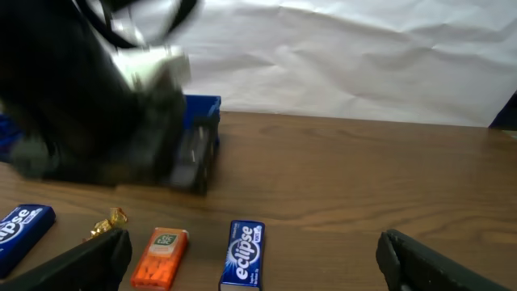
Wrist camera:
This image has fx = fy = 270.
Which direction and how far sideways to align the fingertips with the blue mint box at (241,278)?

Left by 1.6 cm.

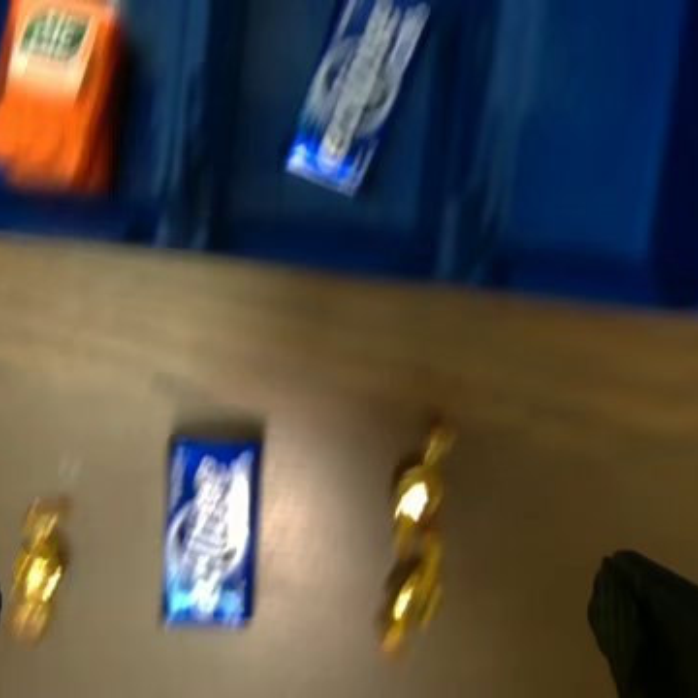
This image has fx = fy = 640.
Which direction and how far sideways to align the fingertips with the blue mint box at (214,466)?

Left by 3.8 cm.

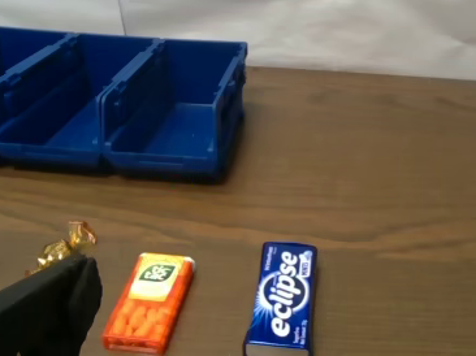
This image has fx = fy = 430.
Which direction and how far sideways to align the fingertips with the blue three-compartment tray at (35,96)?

Left by 26.4 cm.

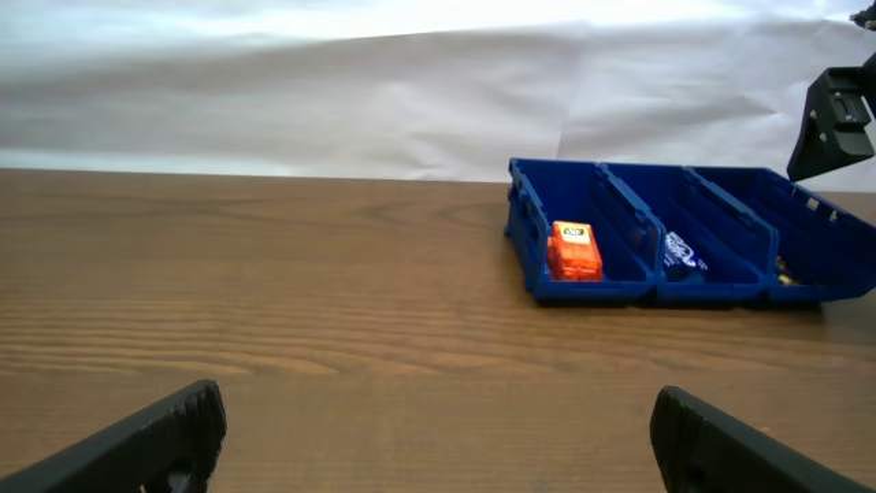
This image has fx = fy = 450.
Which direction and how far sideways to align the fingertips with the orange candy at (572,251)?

Right by 11.0 cm.

